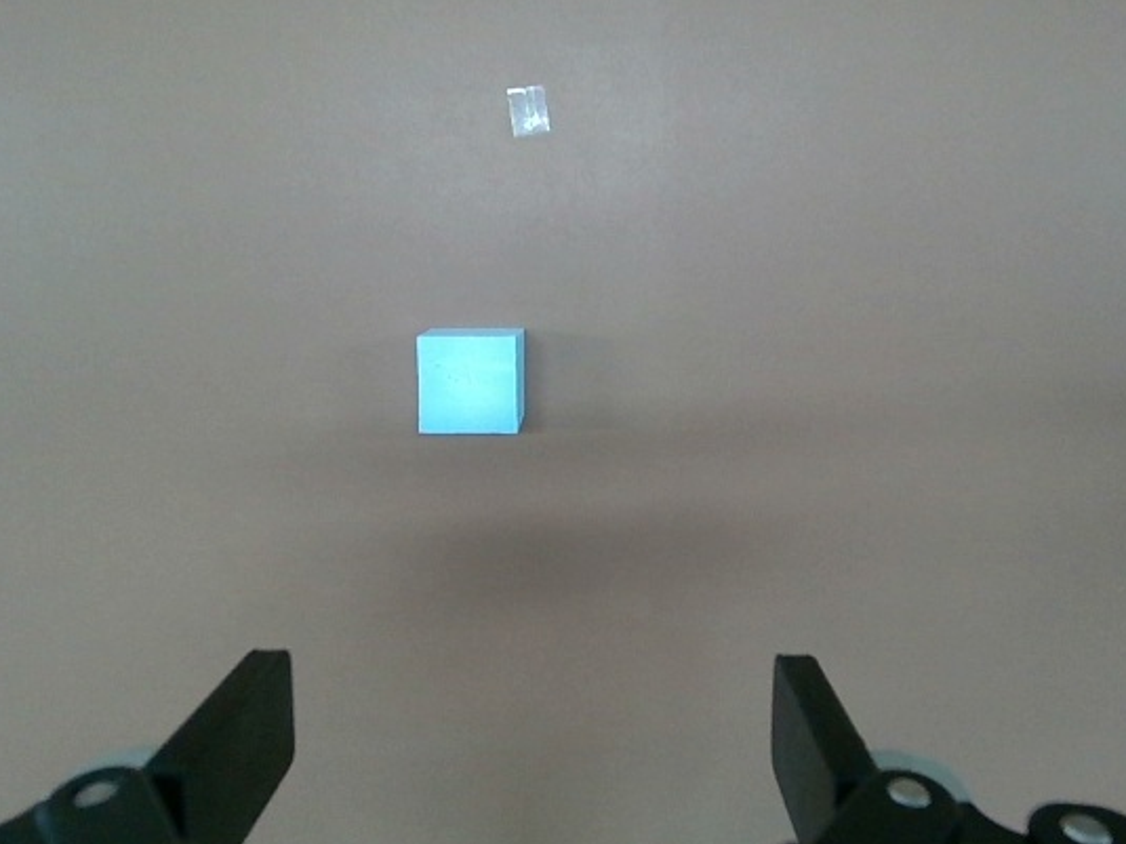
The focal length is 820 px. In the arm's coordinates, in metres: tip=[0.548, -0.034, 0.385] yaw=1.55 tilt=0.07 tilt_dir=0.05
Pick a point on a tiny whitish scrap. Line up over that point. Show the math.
Tiny whitish scrap: pixel (529, 110)
Where the gripper would land: (569, 364)
Offset right in the image ≈ -0.022 m
Offset up in the image ≈ 0.166 m
Image right, in the arm's axes = (cos(yaw), sin(yaw)) = (cos(1.55), sin(1.55)) = (0.021, 1.000)
Image up, in the arm's axes = (-sin(yaw), cos(yaw)) = (-1.000, 0.021)
Move = offset right * image right + offset up * image up = -0.022 * (0.021, 1.000) + 0.166 * (-1.000, 0.021) = (-0.166, -0.019) m
New position = tip + move = (0.548, -0.034) + (-0.166, -0.019) = (0.382, -0.053) m
Distance to move = sqrt((-0.166)^2 + (-0.019)^2) = 0.167 m
Already lined up (within 0.02 m)? 0.167 >= 0.02, so no
